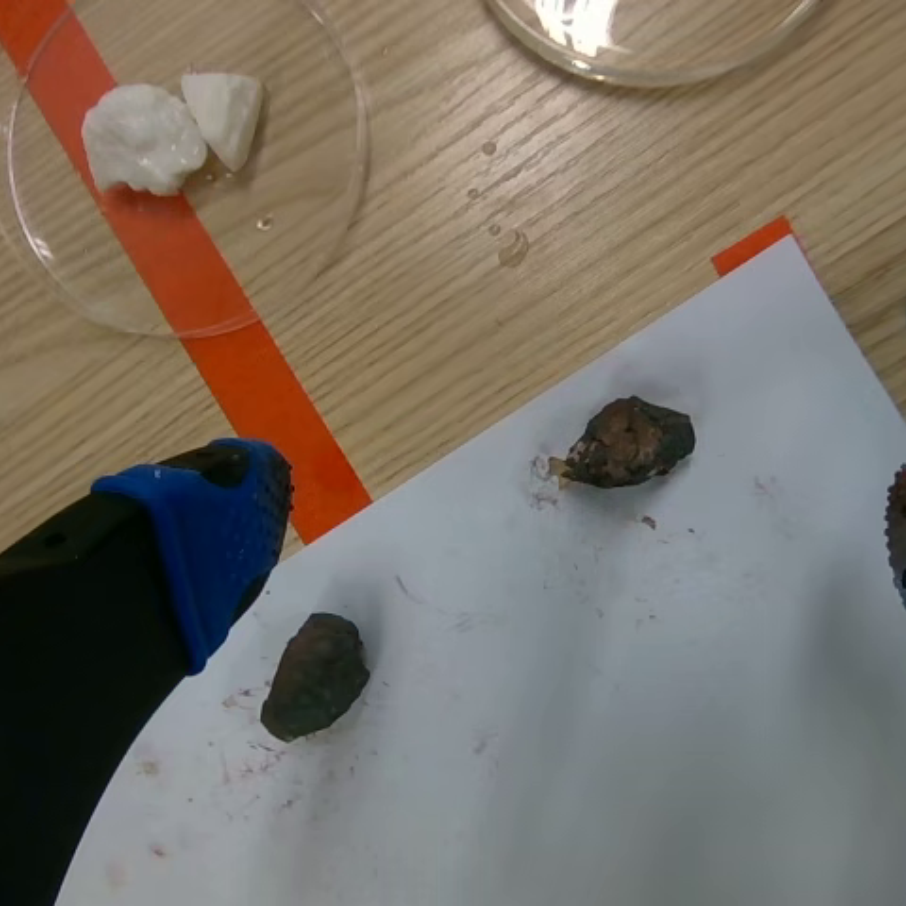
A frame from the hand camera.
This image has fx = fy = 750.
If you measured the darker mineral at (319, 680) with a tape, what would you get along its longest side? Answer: Roughly 2.8 centimetres.
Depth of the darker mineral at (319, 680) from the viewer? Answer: Roughly 16.2 centimetres.
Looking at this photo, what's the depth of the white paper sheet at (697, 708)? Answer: Roughly 17.2 centimetres.
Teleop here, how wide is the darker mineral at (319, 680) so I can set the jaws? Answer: Roughly 1.9 centimetres.
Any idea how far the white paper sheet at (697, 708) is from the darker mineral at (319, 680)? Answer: Roughly 8.6 centimetres.
